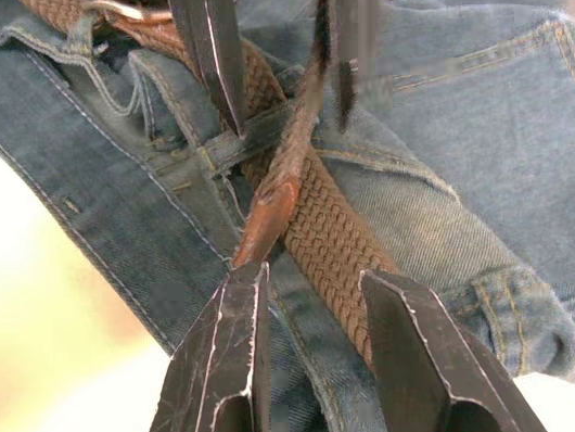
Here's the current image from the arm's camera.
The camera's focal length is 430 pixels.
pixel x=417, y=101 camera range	8.9in
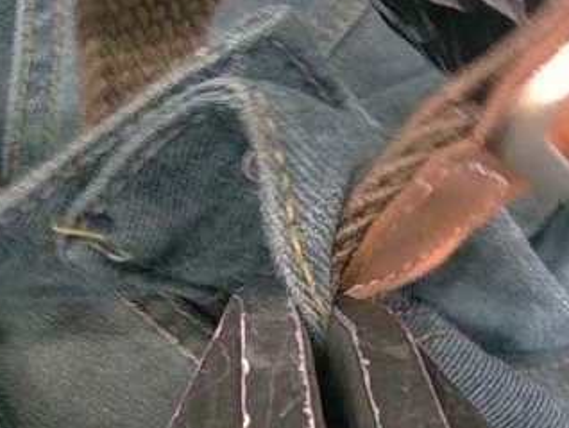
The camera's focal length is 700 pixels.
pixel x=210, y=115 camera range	3.8in
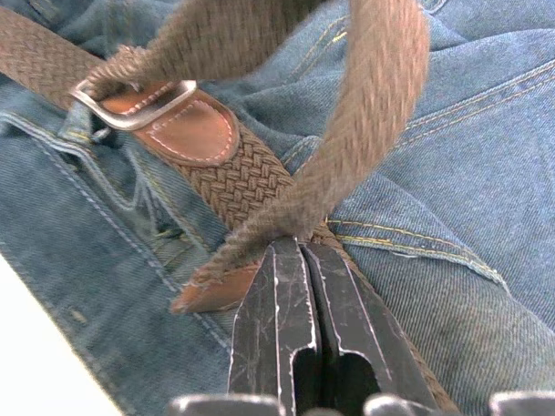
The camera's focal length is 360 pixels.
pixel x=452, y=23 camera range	8.0in
